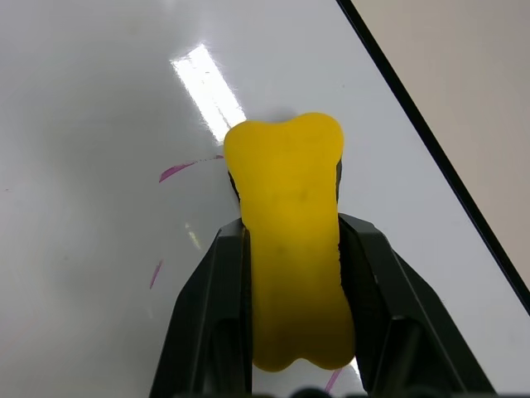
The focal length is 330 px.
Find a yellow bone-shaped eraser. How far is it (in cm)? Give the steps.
Location: (293, 249)
Edges: (282, 122), (295, 360)
Apparent span = √((295 − 282)² + (360 − 122)²) = 238 px
True span ≈ 6.2 cm
Depth = focal length × true span / apparent span = 330 × 6.2 / 238 = 8.6 cm
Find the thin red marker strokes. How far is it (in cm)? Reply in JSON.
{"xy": [170, 173], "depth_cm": 11.7}
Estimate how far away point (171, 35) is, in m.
0.120
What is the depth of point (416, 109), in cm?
12.2
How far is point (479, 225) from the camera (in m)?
0.122
